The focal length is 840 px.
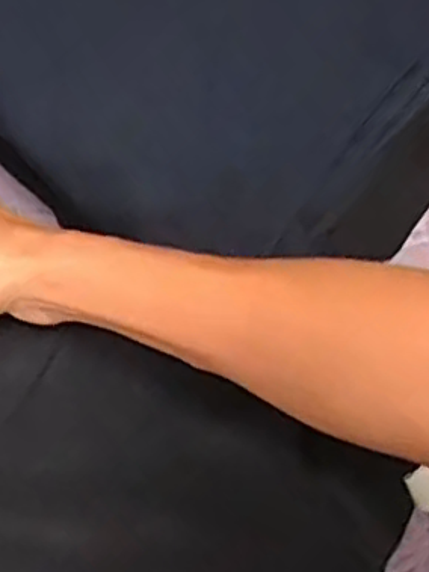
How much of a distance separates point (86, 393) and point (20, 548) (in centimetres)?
8.3

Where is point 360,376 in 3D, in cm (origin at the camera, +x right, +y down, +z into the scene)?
(5.9, 3.6, 34.9)

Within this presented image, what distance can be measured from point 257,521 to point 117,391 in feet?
0.323

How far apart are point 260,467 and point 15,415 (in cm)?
13.2

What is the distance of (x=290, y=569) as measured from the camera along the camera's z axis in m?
0.438

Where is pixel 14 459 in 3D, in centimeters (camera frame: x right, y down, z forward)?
(-10.4, 8.9, 44.3)

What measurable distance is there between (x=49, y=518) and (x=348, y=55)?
30.9cm

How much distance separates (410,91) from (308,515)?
0.814 ft

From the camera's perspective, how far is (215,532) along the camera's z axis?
441 millimetres

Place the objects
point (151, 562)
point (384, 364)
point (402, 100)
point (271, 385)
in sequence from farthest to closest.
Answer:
point (402, 100), point (151, 562), point (271, 385), point (384, 364)

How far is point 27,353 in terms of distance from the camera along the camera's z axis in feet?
1.516

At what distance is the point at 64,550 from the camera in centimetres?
43.4

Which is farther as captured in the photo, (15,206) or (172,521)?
(15,206)

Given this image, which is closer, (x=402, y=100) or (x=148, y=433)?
(x=148, y=433)

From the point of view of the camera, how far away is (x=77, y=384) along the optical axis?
0.458 metres

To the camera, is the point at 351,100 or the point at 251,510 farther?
the point at 351,100

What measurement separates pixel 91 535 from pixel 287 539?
0.326 feet

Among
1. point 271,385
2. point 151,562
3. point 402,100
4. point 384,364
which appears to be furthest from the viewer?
point 402,100

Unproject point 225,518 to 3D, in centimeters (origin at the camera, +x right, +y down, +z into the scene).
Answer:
(0.6, 11.8, 44.3)

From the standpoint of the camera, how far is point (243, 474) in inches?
17.66

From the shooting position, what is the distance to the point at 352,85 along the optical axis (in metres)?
0.499

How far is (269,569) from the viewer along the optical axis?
1.438 feet

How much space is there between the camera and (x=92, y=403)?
45.5 centimetres
